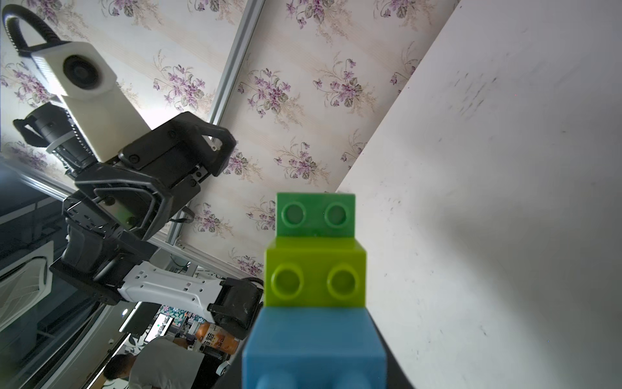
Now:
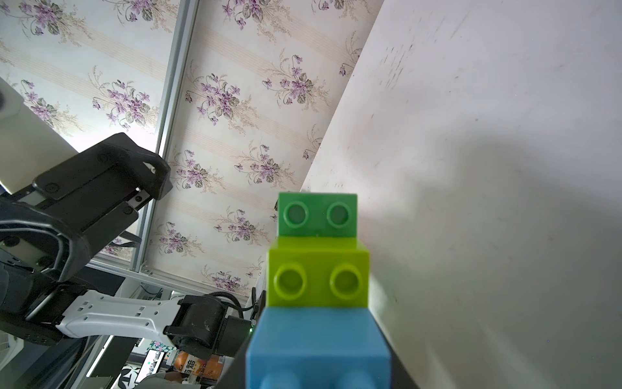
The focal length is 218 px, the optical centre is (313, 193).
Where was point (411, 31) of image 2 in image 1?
[494, 62]
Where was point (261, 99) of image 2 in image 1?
[310, 98]
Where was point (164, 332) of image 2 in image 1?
[208, 308]
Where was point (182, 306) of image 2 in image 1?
[223, 287]
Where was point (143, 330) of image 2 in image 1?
[190, 304]
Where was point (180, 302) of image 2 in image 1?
[221, 283]
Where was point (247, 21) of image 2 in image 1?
[308, 21]
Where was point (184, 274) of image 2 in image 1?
[212, 253]
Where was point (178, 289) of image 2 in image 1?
[205, 266]
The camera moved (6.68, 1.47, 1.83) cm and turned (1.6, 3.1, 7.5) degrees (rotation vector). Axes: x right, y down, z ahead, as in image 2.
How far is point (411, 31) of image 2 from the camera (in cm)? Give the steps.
In image 1: (494, 62)
Lens distortion: small, but non-square pixels can throw off triangulation
Depth ≈ 26.0 cm
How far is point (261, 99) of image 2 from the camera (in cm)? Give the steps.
In image 1: (310, 98)
Lens distortion: small, but non-square pixels can throw off triangulation
Depth ≈ 59.0 cm
